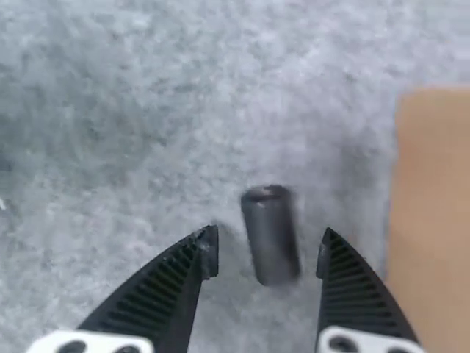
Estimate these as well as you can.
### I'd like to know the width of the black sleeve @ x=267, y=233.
Looks like 0.7 in.

